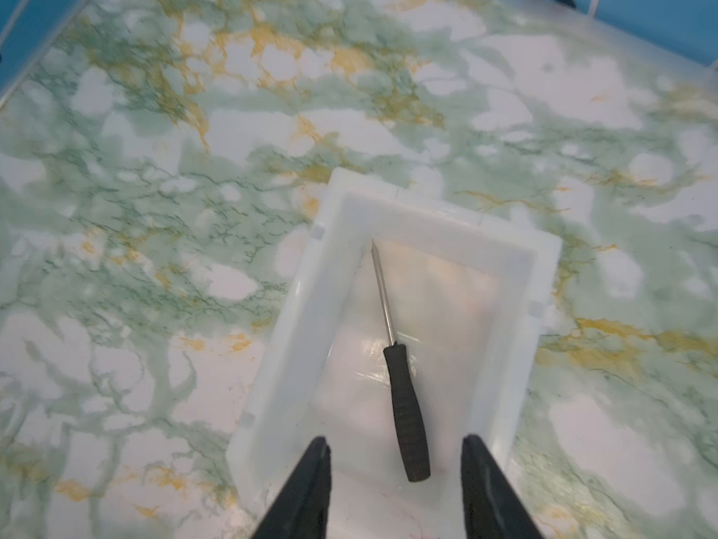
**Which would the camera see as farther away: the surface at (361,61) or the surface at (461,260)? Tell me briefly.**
I'd go with the surface at (361,61).

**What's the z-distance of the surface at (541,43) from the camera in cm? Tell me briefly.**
The depth is 25.7 cm.

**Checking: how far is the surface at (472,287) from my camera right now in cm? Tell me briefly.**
Approximately 23.5 cm.

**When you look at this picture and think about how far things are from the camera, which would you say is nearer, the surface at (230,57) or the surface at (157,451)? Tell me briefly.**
Going with the surface at (157,451).

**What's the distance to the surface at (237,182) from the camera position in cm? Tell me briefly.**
Looks like 27.2 cm.

